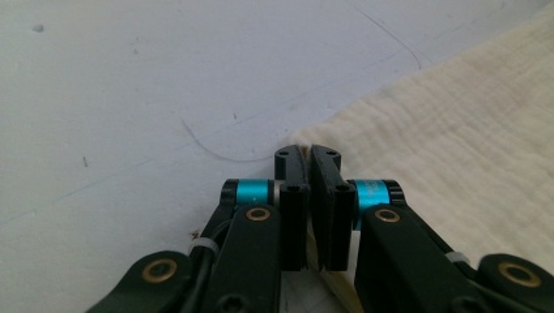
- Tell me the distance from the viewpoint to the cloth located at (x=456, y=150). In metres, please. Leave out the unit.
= 0.140
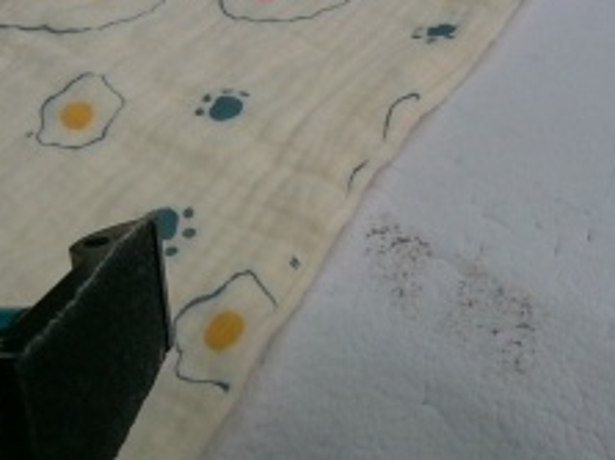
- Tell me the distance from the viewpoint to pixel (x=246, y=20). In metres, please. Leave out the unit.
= 0.216
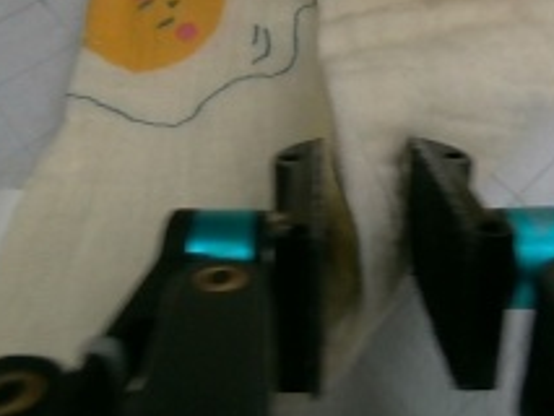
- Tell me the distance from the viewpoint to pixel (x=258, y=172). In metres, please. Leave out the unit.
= 0.103
